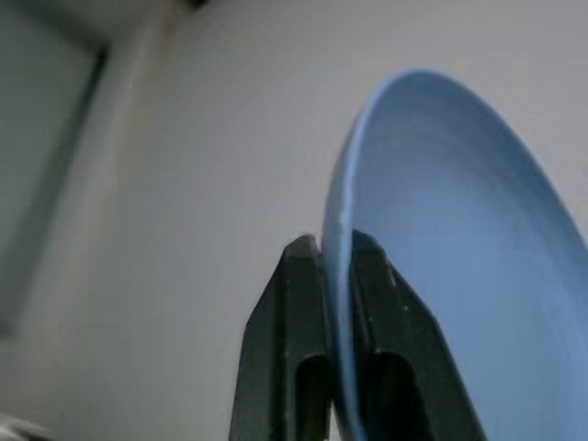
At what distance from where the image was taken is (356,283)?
0.232 ft

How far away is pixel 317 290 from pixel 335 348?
0.01 meters

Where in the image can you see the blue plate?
(459,257)

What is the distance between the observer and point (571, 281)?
182 millimetres

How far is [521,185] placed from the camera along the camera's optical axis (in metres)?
0.18

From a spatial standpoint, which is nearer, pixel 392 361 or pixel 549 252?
pixel 392 361

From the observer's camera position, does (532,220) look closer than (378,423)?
No

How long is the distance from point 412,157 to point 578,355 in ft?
0.41

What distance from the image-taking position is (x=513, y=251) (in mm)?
175

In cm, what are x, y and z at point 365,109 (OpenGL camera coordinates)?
(2.1, 3.0, -9.9)

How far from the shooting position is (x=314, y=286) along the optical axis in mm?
70

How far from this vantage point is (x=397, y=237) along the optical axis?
0.12 meters

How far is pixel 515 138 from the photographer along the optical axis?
0.585 feet

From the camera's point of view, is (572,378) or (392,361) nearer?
(392,361)

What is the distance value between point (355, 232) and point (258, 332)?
31 millimetres

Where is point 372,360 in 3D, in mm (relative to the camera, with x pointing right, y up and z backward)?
(14, -24, -61)

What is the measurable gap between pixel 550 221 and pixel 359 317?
0.574ft

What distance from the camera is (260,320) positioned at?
0.217 feet
